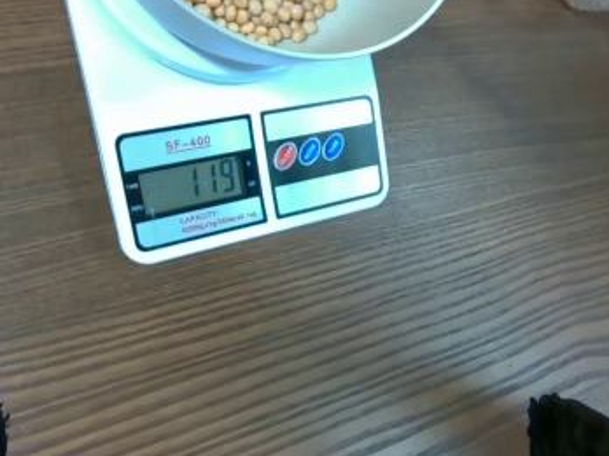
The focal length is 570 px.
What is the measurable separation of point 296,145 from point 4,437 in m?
0.22

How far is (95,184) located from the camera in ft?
0.88

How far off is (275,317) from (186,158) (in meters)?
0.10

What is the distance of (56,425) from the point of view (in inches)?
10.28

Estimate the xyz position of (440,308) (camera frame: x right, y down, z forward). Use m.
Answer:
(0.084, 0.050, 0.359)

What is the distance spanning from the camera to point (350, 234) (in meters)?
0.33

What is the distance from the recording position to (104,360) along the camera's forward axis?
270 mm

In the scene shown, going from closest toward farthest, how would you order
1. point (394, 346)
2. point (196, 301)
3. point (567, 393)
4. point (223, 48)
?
point (223, 48), point (196, 301), point (394, 346), point (567, 393)

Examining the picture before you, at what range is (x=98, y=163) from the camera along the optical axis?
10.61 inches

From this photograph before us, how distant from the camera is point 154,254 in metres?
0.27

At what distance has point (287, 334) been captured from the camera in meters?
0.31

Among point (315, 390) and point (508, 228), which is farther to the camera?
point (508, 228)

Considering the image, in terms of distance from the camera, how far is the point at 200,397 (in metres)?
0.29

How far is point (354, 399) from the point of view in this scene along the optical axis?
0.33 m

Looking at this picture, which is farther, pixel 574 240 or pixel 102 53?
pixel 574 240

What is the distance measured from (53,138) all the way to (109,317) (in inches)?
3.49

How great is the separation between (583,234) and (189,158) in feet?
0.98

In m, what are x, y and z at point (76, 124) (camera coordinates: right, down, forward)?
(-0.109, -0.049, 0.265)

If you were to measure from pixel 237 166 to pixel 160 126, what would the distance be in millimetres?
43

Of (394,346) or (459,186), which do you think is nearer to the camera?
(394,346)

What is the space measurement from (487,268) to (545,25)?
177mm

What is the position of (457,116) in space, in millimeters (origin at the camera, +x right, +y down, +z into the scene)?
(97, -72, 366)

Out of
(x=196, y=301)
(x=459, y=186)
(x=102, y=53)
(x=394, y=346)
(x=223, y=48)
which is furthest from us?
(x=459, y=186)
